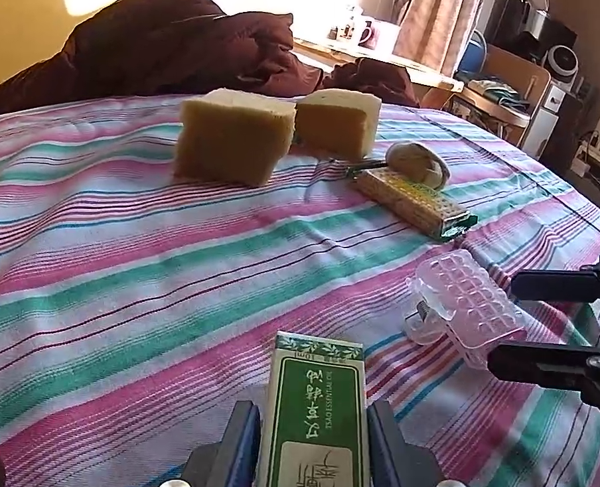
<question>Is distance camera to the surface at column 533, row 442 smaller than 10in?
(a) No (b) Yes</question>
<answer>(b)</answer>
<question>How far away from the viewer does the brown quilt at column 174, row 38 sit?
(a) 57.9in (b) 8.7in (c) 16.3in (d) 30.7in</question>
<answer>(c)</answer>
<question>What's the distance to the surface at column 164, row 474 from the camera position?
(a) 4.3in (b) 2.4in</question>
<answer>(a)</answer>
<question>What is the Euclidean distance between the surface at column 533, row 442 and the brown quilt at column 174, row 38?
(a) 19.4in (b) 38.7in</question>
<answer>(a)</answer>
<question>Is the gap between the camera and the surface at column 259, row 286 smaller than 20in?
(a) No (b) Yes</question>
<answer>(b)</answer>
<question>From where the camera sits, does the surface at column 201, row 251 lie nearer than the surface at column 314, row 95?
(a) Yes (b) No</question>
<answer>(a)</answer>
